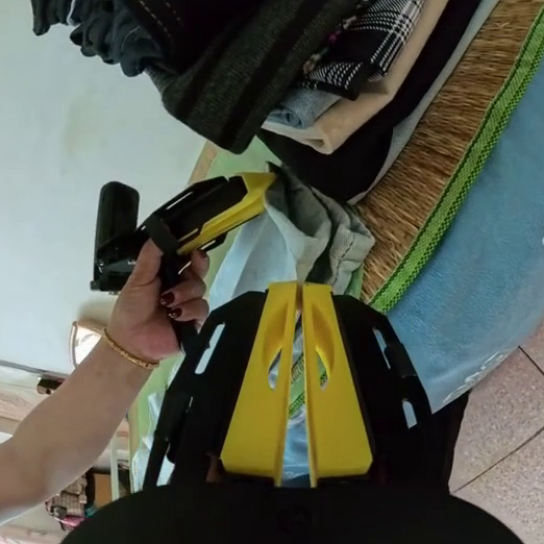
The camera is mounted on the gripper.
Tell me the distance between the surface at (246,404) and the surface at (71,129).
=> Around 128.5 cm, point to point.
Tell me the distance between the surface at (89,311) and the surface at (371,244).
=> Around 153.7 cm, point to point.
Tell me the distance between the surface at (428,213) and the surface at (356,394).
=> Around 16.5 cm, point to point.
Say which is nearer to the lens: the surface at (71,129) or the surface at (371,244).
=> I'd say the surface at (371,244).
